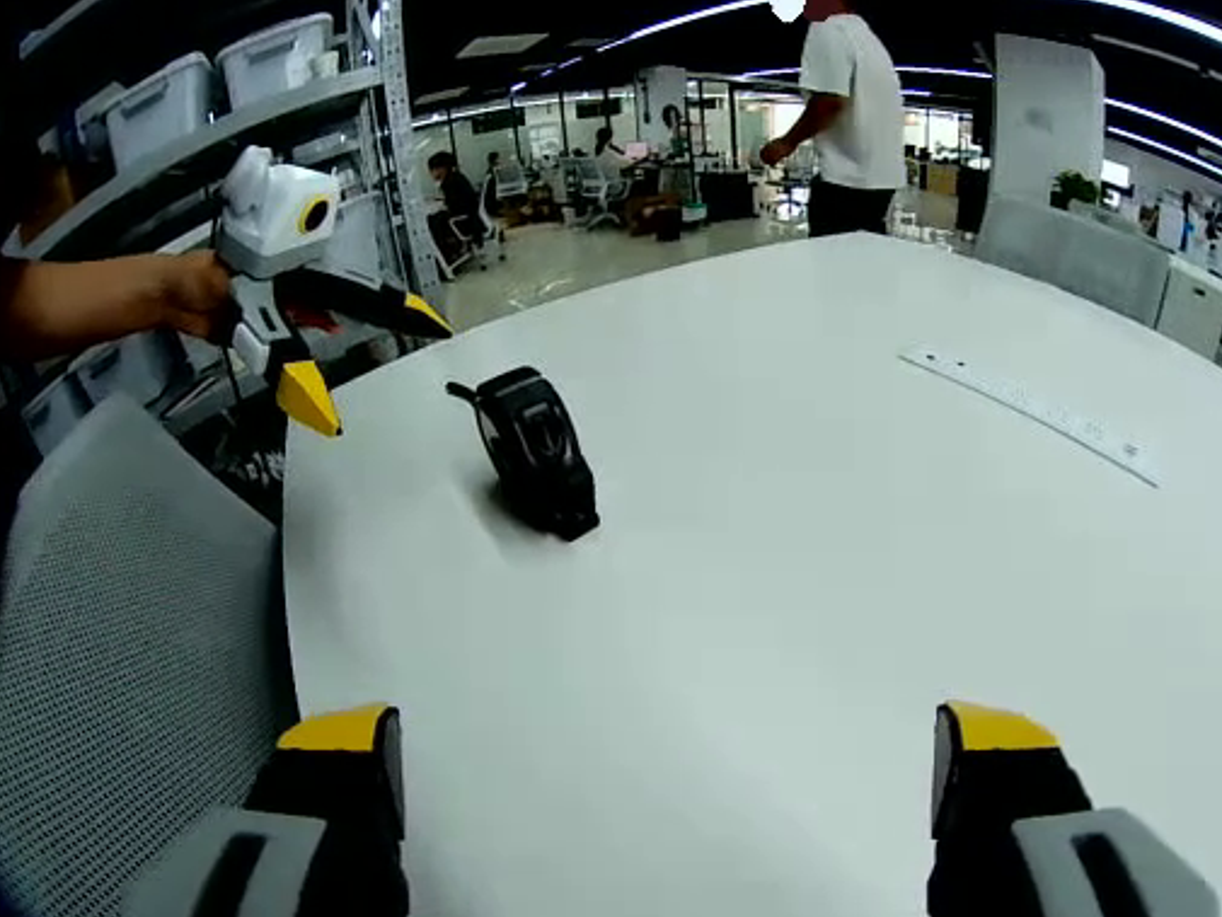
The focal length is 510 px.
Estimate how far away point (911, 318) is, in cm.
57.0
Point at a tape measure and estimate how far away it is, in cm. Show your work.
Location: (535, 448)
Edges: (494, 377), (581, 530)
Size in the image = sqrt((581 - 494)**2 + (530 - 377)**2) = 176 px
Real size ~ 10.8 cm
Distance from the camera = focal length * real size / size in the image = 510 * 10.8 / 176 = 31.3 cm
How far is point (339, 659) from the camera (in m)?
0.233
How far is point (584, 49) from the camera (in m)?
4.411
